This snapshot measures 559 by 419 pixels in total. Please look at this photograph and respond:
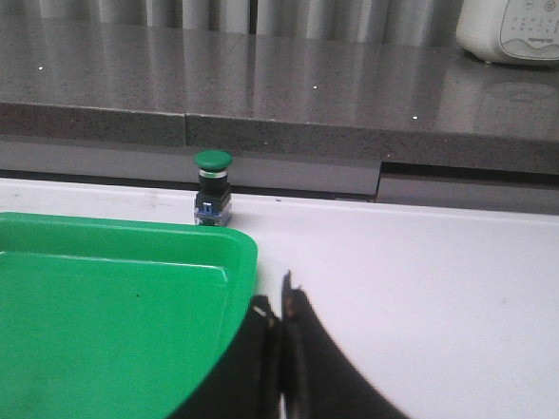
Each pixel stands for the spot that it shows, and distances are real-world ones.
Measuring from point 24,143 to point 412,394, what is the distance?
1.596ft

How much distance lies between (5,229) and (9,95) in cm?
19.3

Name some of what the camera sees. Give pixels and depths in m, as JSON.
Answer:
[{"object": "white appliance", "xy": [521, 24], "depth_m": 0.834}, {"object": "green button", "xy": [214, 186], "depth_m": 0.463}]

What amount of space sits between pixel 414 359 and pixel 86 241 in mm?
291

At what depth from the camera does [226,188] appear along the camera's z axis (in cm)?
47.7

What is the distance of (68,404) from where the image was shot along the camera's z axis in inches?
11.33

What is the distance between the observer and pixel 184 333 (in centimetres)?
34.8

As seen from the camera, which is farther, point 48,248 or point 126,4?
point 126,4

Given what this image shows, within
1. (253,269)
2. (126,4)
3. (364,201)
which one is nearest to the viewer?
(253,269)

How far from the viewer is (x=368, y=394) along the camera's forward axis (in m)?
0.072

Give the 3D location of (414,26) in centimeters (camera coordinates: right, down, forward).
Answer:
(31.1, -42.2, 108.4)

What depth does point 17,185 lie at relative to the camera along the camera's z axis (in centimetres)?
53.8

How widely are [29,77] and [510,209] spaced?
0.617 m

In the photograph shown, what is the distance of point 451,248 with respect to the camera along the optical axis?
488 millimetres

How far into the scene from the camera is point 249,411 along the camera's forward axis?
0.221ft

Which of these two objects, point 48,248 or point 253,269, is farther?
point 48,248

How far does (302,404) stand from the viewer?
0.070 meters

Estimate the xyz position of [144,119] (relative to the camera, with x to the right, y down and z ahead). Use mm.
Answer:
(-148, -99, 509)
